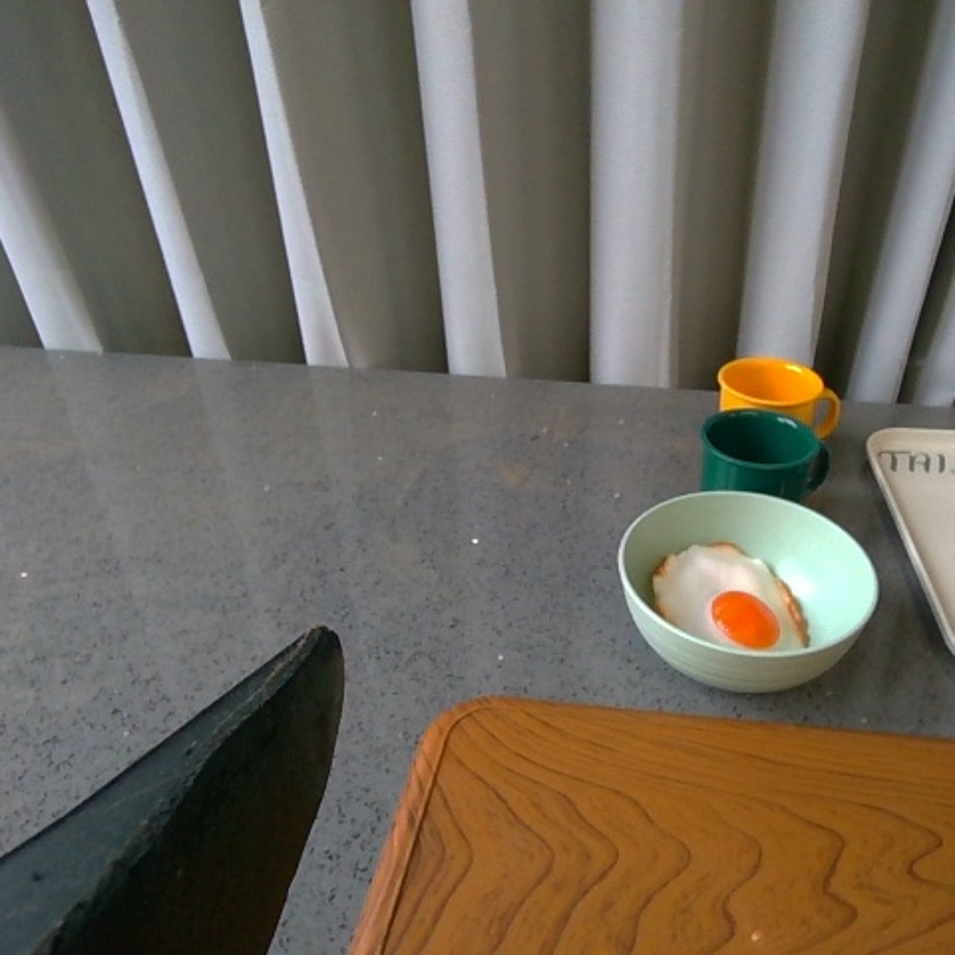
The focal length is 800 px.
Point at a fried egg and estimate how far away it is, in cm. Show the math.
Location: (719, 595)
Opposite edges: (654, 570), (803, 619)
Apparent size = √((803 - 654)² + (619 - 570)²) = 157 px
Physical size ≈ 8.4 cm
Depth = focal length × physical size / apparent size = 800 × 8.4 / 157 = 42.8 cm
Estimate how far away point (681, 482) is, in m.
0.56
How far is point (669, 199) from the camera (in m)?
0.60
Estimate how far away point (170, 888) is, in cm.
6.6
